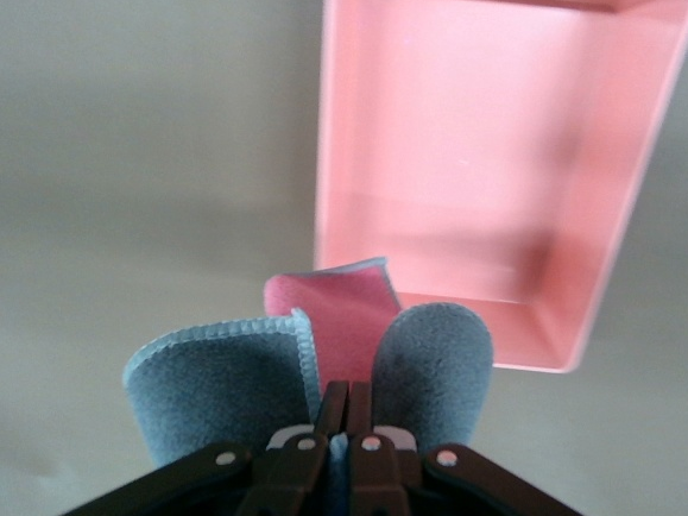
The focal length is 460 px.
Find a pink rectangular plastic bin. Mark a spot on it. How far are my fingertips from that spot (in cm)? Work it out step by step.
Where the fingertips would meet: at (352, 409), depth ≈ 16.4 cm
Pink rectangular plastic bin: at (497, 90), depth ≈ 41.9 cm
Forward = object depth − fingertip depth = 41.9 − 16.4 = 25.5 cm
Right of the fingertips ≈ 11.5 cm
Down from the fingertips ≈ -19.8 cm
Distance = √(forward² + right² + down²) = √(25.5² + 11.5² + (-19.8)²) = 34.3 cm
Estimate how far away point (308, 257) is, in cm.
50.0
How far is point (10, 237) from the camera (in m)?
0.499
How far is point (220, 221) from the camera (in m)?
0.485
